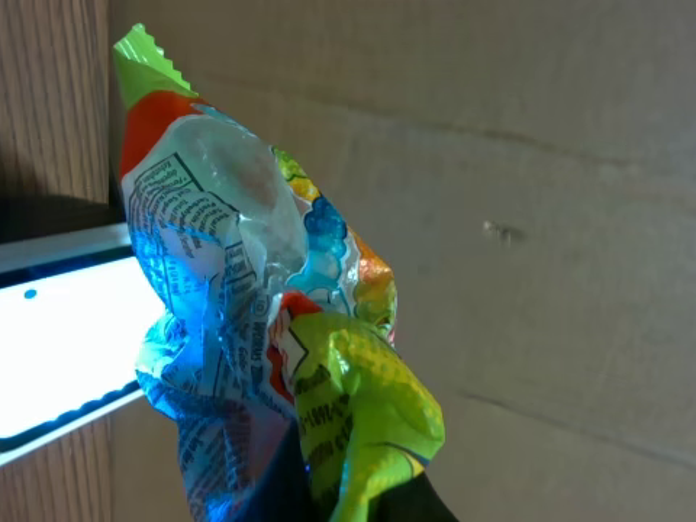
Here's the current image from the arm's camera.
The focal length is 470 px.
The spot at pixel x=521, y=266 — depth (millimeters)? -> The camera is 241 millimeters from the spot at pixel x=521, y=266.
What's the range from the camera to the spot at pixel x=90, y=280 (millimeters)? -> 175 millimeters.
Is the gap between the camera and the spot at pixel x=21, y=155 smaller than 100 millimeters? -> No.
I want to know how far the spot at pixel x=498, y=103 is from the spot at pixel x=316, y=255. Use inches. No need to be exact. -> That's roughly 6 inches.
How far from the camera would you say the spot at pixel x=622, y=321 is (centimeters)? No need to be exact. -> 24 centimeters.
